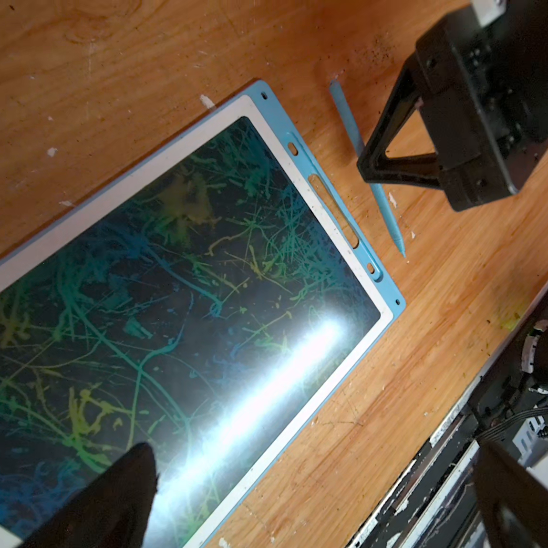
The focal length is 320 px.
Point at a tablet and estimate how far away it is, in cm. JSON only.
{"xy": [174, 325], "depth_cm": 19.2}
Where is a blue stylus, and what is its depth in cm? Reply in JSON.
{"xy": [336, 92], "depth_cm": 23.1}
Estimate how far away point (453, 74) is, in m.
0.125
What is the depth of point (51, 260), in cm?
16.6
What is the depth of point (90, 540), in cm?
7.1
